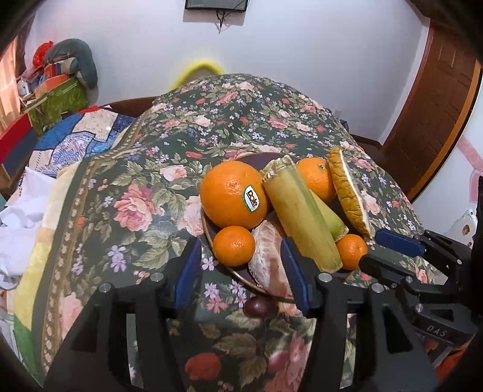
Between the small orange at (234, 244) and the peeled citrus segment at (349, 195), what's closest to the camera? small orange
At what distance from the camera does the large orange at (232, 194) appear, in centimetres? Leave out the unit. 15
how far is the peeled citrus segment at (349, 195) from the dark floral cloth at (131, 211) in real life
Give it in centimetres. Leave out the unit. 23
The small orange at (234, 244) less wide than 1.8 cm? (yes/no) no
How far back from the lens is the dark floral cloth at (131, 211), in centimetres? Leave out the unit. 17
